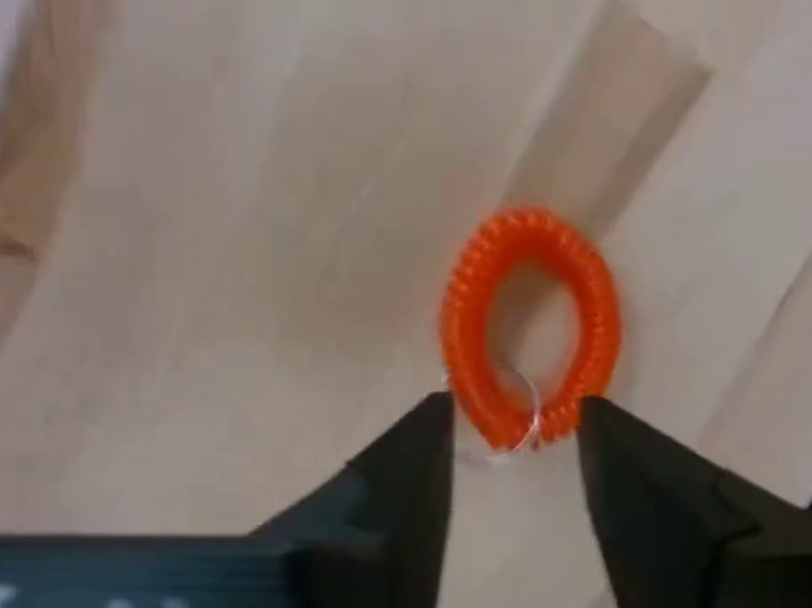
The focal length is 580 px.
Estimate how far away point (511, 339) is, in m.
0.143
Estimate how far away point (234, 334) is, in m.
0.127
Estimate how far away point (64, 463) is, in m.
0.126
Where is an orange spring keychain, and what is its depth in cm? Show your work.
Position in the image: (523, 236)
Edges: (507, 209), (553, 439)
Apparent span = sqrt((553 - 507)**2 + (439 - 209)**2) = 235 px
Real span ~ 5.8 cm
Distance from the camera = focal length * real span / apparent span = 580 * 5.8 / 235 = 14.3 cm
